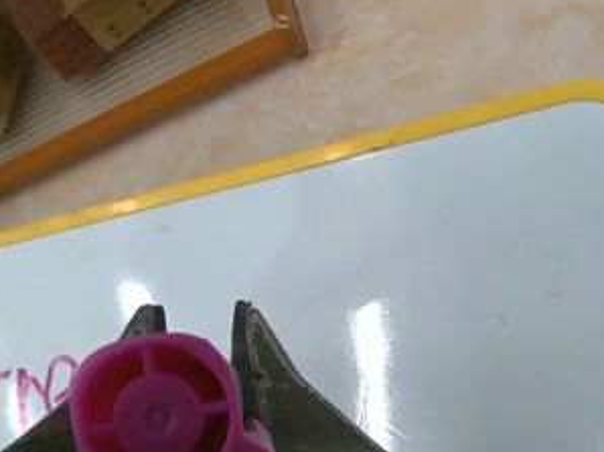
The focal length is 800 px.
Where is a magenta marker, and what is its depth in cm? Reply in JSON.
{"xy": [163, 422], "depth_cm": 7.6}
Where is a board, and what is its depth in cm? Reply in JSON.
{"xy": [491, 270], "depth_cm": 21.4}
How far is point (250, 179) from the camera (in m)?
0.24
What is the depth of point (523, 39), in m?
0.46
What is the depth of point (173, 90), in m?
0.55
